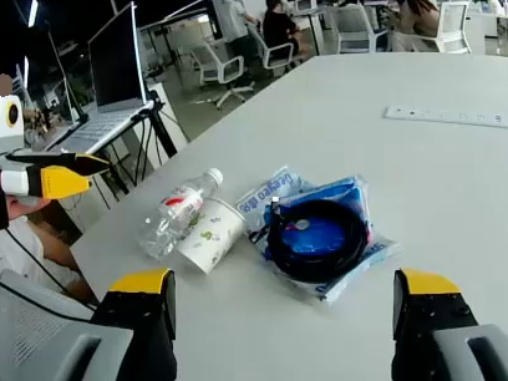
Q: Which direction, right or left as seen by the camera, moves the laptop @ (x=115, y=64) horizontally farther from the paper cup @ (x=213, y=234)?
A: left
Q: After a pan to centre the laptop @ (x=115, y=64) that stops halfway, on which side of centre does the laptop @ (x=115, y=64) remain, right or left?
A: left
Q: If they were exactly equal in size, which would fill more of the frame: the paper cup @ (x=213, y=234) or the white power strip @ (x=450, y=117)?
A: the paper cup
